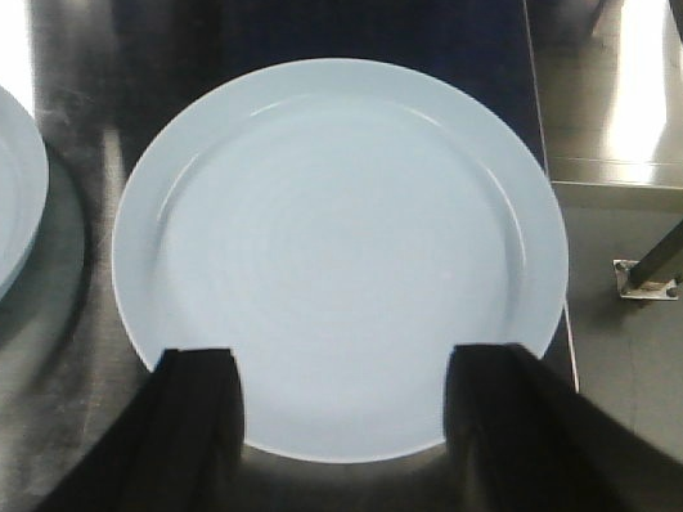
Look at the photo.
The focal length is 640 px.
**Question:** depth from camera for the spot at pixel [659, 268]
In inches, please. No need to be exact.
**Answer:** Its depth is about 39 inches.

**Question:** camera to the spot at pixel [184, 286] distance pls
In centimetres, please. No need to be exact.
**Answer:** 27 centimetres or so.

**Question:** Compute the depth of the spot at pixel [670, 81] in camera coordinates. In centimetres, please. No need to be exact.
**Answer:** The depth is 89 centimetres.

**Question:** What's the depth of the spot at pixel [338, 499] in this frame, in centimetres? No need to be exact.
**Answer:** Roughly 24 centimetres from the viewpoint.

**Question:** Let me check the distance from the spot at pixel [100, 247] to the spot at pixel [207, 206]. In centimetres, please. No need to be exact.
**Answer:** Approximately 5 centimetres.

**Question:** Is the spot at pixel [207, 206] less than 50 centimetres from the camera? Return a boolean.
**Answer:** True

